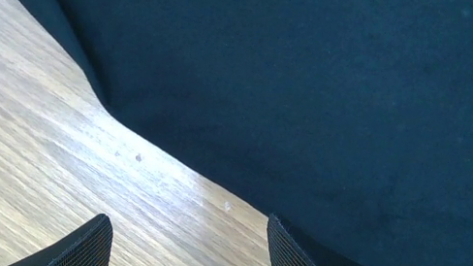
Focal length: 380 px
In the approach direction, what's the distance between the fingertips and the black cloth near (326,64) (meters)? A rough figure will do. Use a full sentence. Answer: In the pointing direction, the distance still to close between the jaws and the black cloth near (326,64) is 0.09 m.
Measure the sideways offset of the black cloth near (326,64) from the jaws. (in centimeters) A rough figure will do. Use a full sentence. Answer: The left/right displacement of the black cloth near (326,64) relative to the tool tip is 7 cm to the right.
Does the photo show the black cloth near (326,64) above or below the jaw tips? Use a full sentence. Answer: The black cloth near (326,64) appears above the jaw tips in the photo.
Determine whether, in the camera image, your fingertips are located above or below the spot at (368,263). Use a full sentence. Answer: The fingertips appear above the spot at (368,263) in the camera image.
